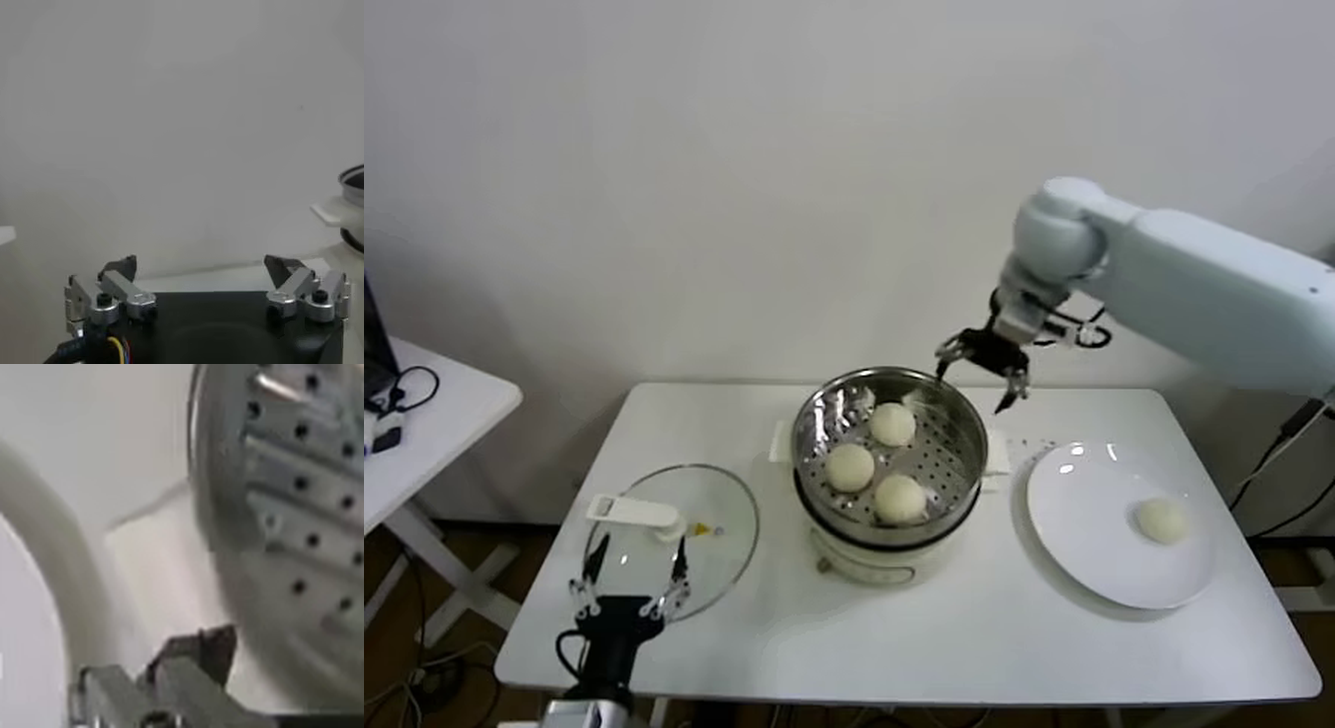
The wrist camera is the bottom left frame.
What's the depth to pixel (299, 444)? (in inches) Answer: 14 in
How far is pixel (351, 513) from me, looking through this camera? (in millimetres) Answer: 366 mm
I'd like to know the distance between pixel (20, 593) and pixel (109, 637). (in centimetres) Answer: 6 cm
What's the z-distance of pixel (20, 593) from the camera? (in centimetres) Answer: 50 cm
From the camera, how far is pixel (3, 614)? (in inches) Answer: 20 in
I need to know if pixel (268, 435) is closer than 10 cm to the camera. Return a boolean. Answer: False
